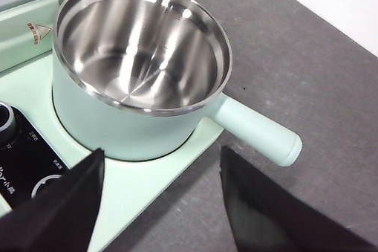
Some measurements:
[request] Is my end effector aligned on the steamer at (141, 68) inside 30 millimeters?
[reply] no
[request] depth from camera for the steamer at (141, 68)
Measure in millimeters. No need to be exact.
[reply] 361
